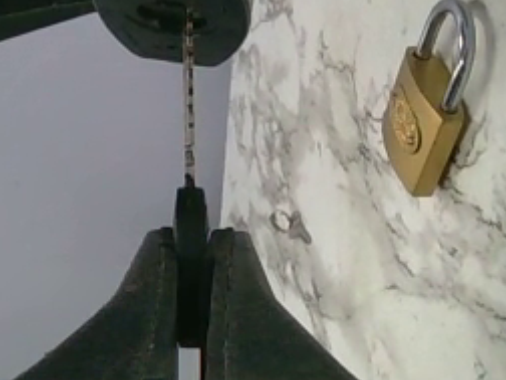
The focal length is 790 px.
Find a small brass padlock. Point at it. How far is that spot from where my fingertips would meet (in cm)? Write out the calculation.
Where the fingertips would meet: pixel (210, 250), depth ≈ 14.9 cm
Small brass padlock: pixel (424, 121), depth ≈ 23.1 cm
Forward = object depth − fingertip depth = 23.1 − 14.9 = 8.2 cm
Right of the fingertips ≈ 6.0 cm
Down from the fingertips ≈ -2.7 cm
Straight-line distance = √(forward² + right² + down²) = √(8.2² + 6.0² + (-2.7)²) = 10.5 cm
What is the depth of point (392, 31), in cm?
28.9
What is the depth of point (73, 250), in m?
0.705
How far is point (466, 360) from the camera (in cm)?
22.5
